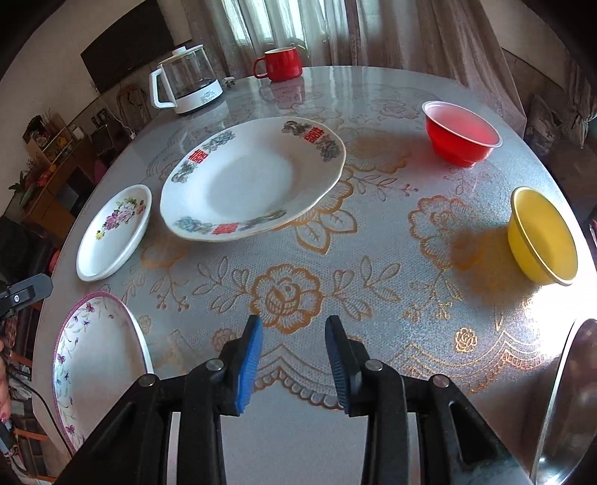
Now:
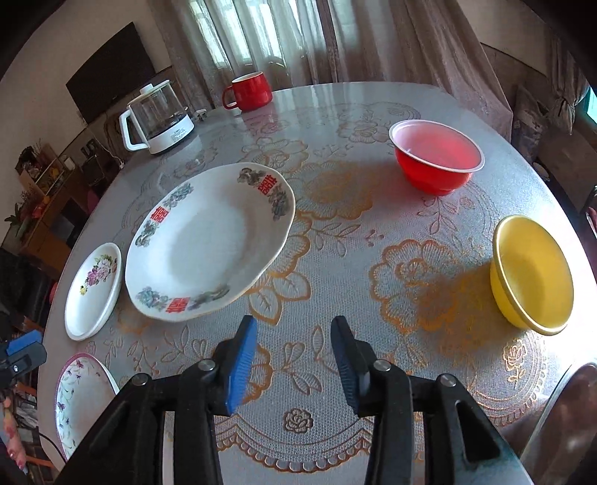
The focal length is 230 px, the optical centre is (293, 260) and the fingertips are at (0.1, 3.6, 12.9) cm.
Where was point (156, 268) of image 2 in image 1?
[196, 201]
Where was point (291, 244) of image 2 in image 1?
[335, 187]
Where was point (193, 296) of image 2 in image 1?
[242, 221]
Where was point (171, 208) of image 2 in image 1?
[210, 151]
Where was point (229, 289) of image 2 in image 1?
[286, 212]
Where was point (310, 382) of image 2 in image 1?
[361, 308]
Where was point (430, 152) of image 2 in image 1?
[456, 127]
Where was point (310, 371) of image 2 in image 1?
[361, 297]
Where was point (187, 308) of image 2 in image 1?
[238, 229]
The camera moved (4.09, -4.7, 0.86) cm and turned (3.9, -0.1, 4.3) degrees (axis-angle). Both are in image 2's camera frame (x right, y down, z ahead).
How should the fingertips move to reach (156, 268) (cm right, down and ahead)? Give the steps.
Match in image 1: (196, 201)
Lens distortion: too large to triangulate
Estimated depth ≈ 22.3 cm
Right of the camera ≈ -15.2 cm
Down from the camera ≈ 0.8 cm
Offset = (right, down, depth) − fingertips = (-15.2, 0.8, 22.3) − (0.1, 3.6, 12.9) = (-15.3, -2.8, 9.4) cm
Between the fingers? no
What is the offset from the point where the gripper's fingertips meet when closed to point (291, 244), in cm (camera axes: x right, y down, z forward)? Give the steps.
Match in image 1: (335, 187)
Lens distortion: too large to triangulate
Estimated depth ≈ 22.2 cm
Right of the camera = (x − centre x) × depth ÷ focal length = (291 − 293) × 22.2 ÷ 230 = -0.2 cm
Down from the camera = (y − centre y) × depth ÷ focal length = (244 − 260) × 22.2 ÷ 230 = -1.5 cm
Offset = (right, down, depth) − fingertips = (-0.2, -1.5, 22.2) − (0.1, 3.6, 12.9) = (-0.3, -5.1, 9.3) cm
Between the fingers? no
